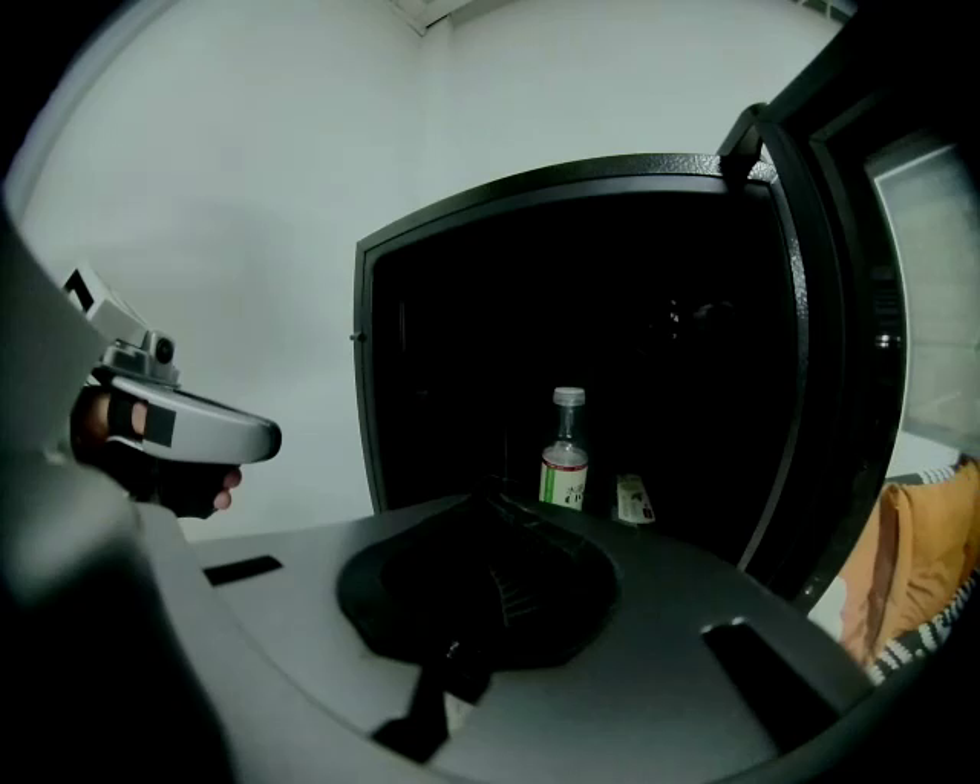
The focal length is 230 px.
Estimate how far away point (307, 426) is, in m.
0.454
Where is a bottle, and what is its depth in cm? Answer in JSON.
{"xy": [565, 454], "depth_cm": 28.1}
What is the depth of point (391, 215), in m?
0.577
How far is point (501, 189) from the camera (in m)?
0.140
